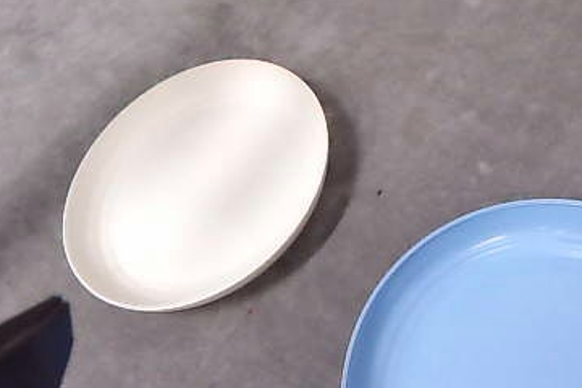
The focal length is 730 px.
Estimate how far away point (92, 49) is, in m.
0.66
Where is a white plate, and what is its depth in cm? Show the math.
Pixel: (196, 185)
Edge pixels: (90, 294), (303, 81)
Size in the image = √((303 − 90)² + (294 − 81)²) = 301 px
True size ≈ 19.8 cm
Depth = focal length × true size ÷ size in the image = 730 × 19.8 ÷ 301 = 48.0 cm
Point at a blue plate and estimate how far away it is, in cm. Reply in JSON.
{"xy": [545, 380], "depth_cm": 36.3}
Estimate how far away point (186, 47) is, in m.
0.61
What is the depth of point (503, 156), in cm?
44.6
